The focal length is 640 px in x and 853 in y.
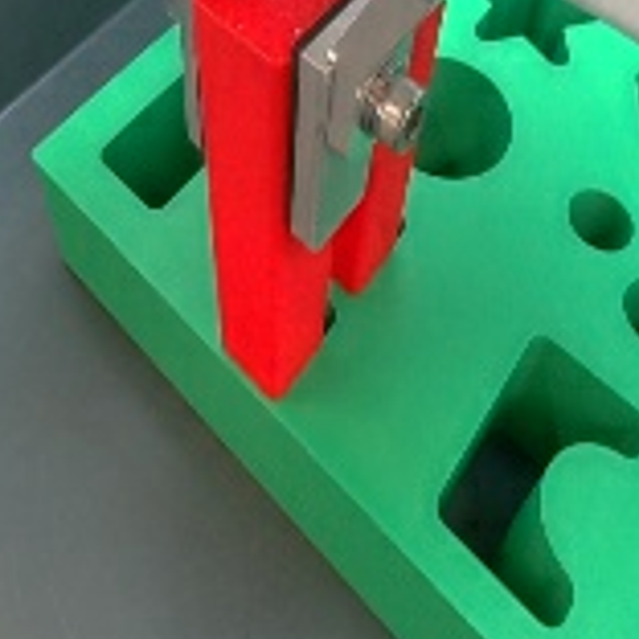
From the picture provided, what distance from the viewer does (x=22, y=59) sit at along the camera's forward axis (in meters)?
0.310

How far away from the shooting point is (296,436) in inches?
7.57

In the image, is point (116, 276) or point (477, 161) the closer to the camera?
point (116, 276)

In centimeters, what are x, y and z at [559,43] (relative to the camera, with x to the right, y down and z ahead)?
(10.9, -9.6, 30.5)

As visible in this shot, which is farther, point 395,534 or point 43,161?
point 43,161

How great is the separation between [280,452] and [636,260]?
0.131 meters

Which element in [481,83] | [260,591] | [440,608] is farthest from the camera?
[481,83]

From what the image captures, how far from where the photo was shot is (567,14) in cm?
29.7

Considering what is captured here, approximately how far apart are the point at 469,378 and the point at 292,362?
0.055 meters

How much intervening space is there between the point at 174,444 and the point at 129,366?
3.3 centimetres

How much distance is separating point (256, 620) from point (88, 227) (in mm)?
120

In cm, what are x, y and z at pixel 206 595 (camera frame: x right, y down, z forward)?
(-3.9, 7.1, 21.7)

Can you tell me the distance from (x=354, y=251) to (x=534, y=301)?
63 millimetres

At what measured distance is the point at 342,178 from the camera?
0.137m

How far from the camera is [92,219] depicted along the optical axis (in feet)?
0.725

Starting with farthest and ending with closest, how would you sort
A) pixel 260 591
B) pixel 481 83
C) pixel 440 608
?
pixel 481 83 > pixel 260 591 > pixel 440 608

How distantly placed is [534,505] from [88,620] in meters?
0.145

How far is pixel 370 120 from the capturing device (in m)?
0.118

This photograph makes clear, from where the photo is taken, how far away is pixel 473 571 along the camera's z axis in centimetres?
17.9

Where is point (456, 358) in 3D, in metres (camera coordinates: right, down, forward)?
(0.042, 0.009, 0.208)

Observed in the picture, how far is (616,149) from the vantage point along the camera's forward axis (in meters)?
0.253

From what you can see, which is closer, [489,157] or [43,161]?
[43,161]

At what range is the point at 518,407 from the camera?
240 mm
